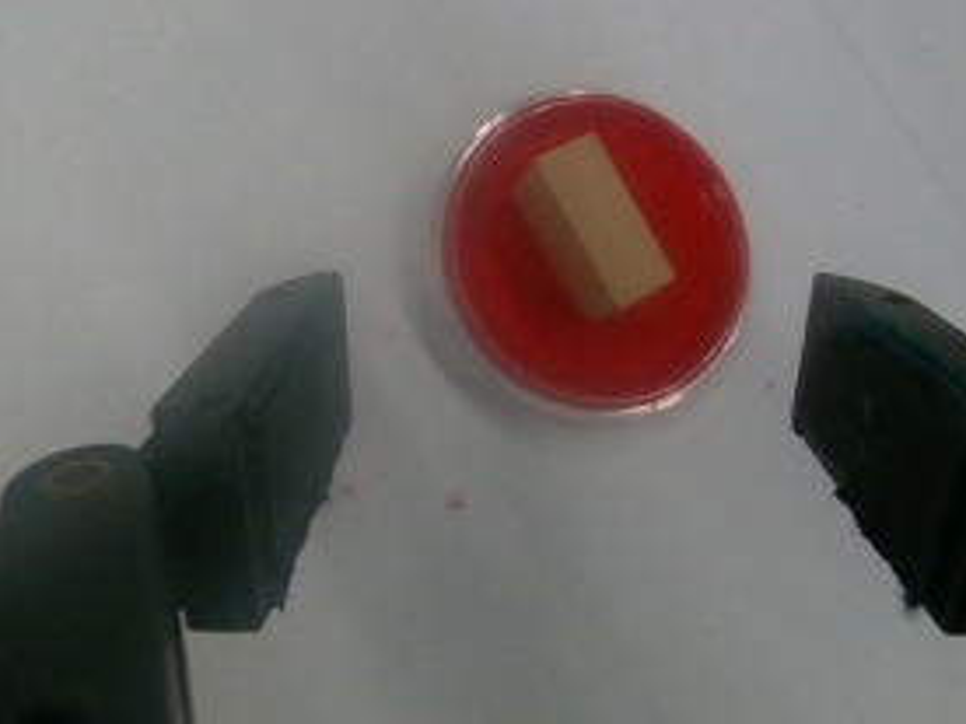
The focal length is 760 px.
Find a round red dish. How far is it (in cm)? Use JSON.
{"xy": [673, 190], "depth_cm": 18.9}
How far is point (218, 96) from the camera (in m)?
0.18
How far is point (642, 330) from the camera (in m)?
0.18
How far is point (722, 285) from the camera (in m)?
0.19
